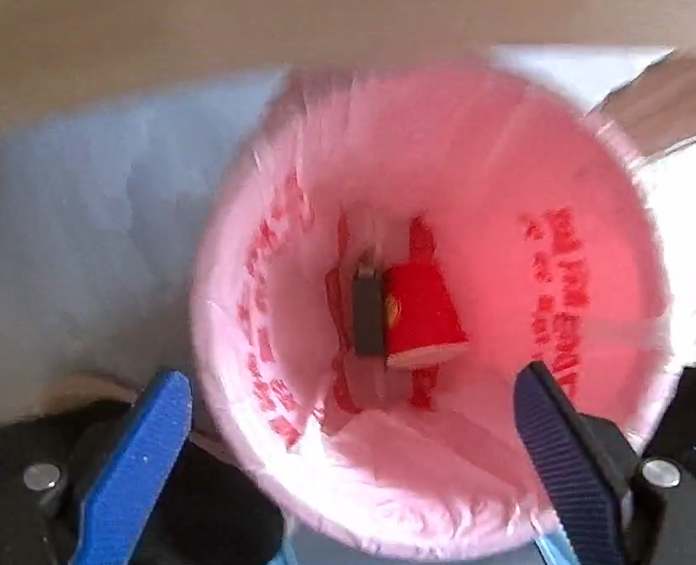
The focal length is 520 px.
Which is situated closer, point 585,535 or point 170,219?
point 585,535

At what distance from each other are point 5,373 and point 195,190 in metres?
0.141

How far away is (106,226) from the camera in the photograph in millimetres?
228

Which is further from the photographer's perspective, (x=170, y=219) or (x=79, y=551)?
(x=170, y=219)

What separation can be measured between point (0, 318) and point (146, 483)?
191 mm

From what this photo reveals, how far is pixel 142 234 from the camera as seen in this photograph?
22.9cm

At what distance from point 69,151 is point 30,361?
108 millimetres

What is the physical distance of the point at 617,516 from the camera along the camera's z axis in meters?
0.064

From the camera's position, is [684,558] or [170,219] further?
[170,219]

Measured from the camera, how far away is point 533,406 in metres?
0.102

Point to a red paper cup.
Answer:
[425, 318]

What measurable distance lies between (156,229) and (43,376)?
9.7 centimetres

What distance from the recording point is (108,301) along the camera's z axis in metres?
0.227

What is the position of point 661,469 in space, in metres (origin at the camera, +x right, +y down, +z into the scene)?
(0.051, 0.032, 0.069)

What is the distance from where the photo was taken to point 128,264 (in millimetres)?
228

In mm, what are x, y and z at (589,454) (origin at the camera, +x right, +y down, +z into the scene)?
(40, 29, 77)

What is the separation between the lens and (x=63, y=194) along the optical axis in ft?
0.738

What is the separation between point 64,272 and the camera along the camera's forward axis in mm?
226
